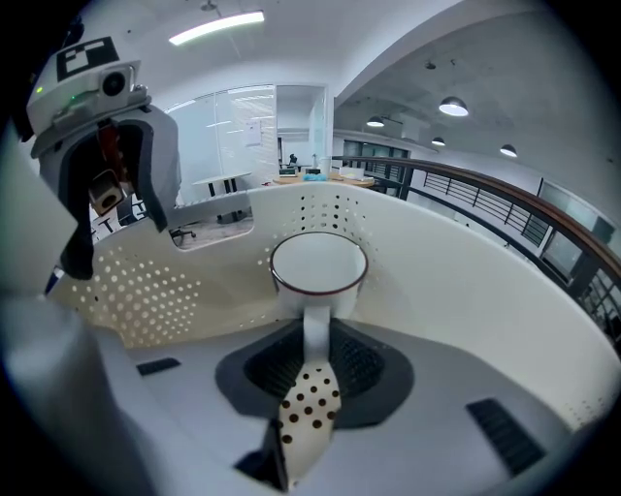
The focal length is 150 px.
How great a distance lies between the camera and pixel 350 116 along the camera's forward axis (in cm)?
367.3

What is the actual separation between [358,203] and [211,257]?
132 millimetres

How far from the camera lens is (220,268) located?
11.2 cm

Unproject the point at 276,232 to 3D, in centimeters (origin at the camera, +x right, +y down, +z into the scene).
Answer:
(-3.6, -1.3, 12.8)

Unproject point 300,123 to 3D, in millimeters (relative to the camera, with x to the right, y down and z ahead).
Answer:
(-432, -3257, 3200)

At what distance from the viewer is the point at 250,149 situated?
2.249 m

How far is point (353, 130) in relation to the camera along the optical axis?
393.6cm

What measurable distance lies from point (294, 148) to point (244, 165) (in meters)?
1.930

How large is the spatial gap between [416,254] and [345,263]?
5.4 cm

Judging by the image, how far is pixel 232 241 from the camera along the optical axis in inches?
4.33

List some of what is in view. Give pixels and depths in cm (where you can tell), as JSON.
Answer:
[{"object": "cup", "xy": [317, 263], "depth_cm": 11.6}, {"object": "basket", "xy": [467, 290]}]

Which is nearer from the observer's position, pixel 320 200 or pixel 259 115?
pixel 320 200

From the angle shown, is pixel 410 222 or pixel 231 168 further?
pixel 231 168

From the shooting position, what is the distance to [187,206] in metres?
0.083

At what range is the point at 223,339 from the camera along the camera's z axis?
63 mm

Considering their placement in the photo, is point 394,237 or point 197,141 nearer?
point 394,237

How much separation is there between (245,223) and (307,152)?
9.383 ft

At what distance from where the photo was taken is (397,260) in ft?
0.346
